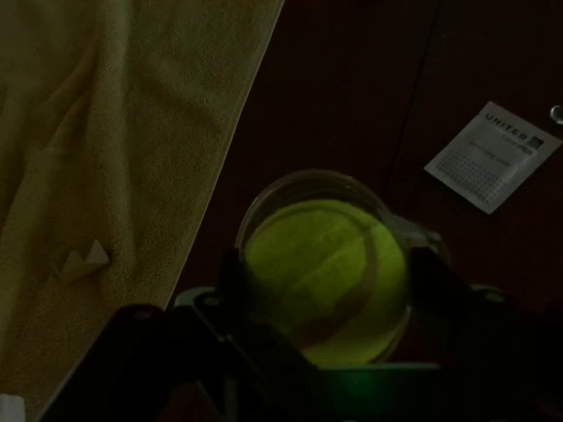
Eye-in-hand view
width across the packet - 8.0 centimetres
